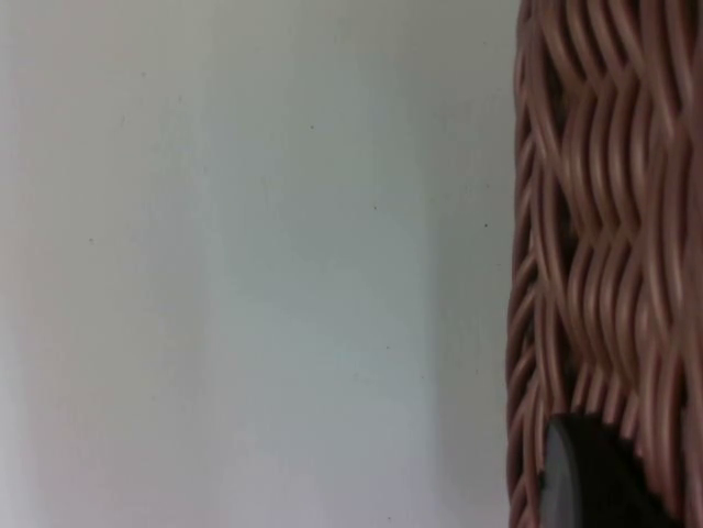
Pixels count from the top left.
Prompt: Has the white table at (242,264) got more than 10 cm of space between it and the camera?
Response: yes

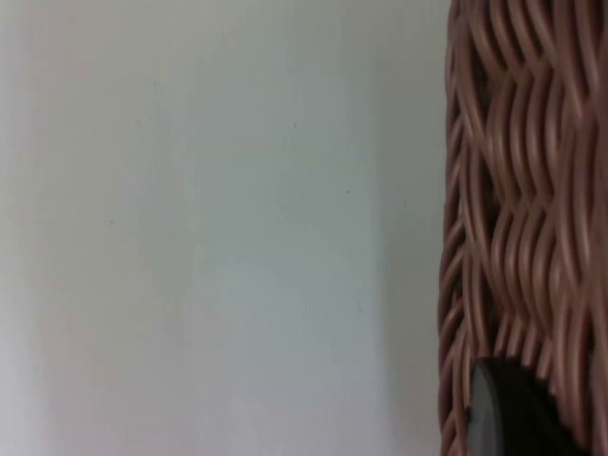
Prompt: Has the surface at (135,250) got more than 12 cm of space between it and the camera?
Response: yes

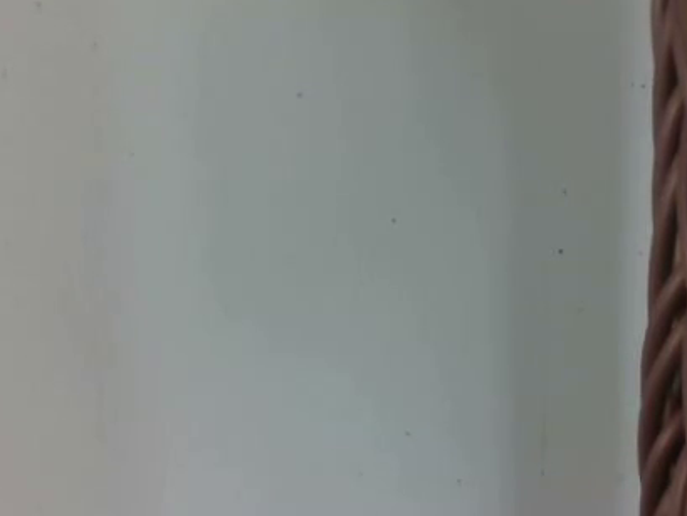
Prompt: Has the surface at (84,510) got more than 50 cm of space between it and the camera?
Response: no

